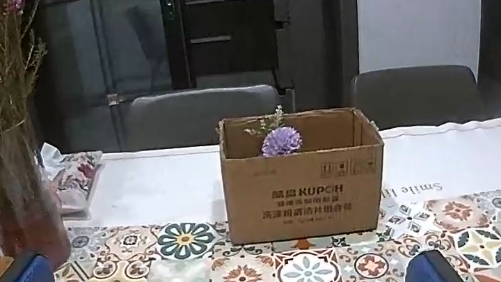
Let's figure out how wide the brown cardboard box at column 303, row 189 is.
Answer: It measures about 23.1 cm.
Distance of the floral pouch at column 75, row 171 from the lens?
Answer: I'd say 81.2 cm.
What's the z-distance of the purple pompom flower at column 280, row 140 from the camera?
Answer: Maybe 63.8 cm.
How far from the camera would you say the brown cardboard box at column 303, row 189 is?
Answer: 59.9 cm, roughly.
